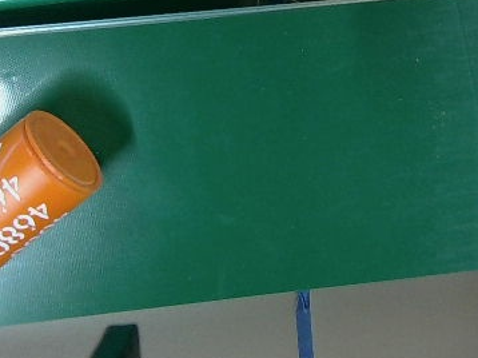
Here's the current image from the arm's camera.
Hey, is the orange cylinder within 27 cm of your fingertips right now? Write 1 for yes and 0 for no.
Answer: 1
